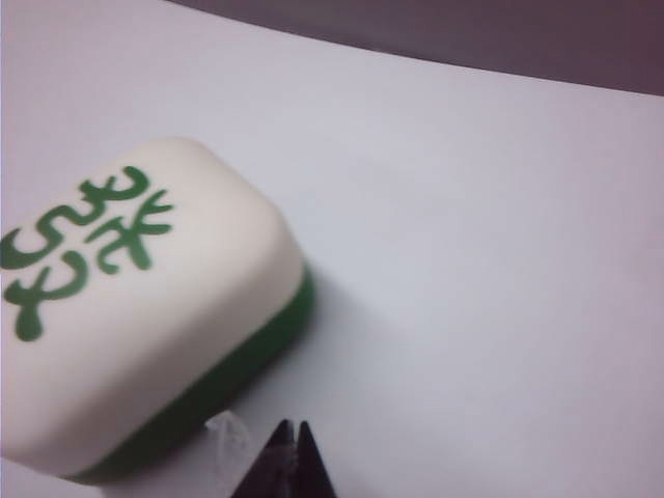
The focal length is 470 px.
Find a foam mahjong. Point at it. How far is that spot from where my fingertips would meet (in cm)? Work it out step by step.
Where the fingertips would meet: at (293, 431), depth ≈ 9.6 cm
Foam mahjong: at (125, 311), depth ≈ 12.8 cm
Ahead = object depth − fingertip depth = 12.8 − 9.6 = 3.2 cm
Right of the fingertips ≈ -4.9 cm
Down from the fingertips ≈ -2.0 cm
Distance = √(ahead² + right² + down²) = √(3.2² + (-4.9)² + (-2.0)²) = 6.2 cm
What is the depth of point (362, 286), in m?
0.192
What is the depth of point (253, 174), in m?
0.250
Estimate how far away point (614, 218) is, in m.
0.188
